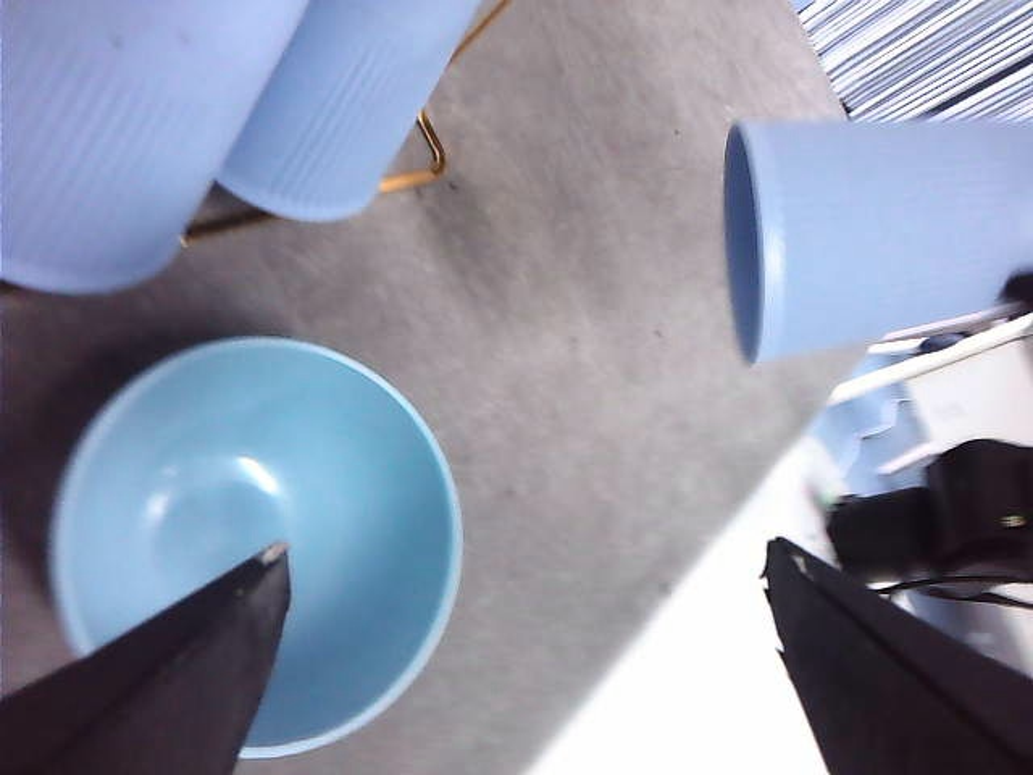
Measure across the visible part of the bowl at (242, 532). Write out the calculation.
Real size ≈ 11.9 cm
Opposite edges: (87, 428), (437, 644)
Size in the image = √((437 − 87)² + (644 − 428)²) = 411 px
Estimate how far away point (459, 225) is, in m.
0.38
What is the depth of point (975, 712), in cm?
7.2
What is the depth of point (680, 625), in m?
0.40
